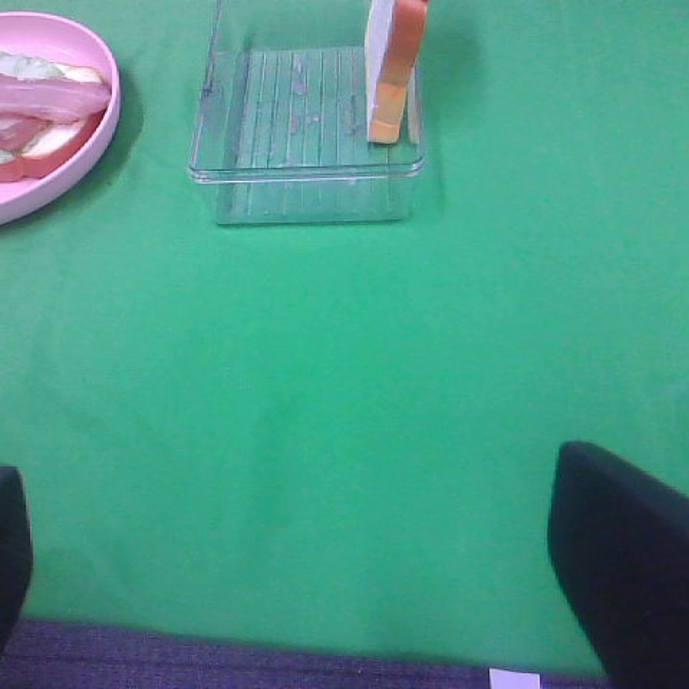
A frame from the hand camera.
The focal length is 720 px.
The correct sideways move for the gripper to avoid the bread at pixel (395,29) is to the left.
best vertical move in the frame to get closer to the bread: up
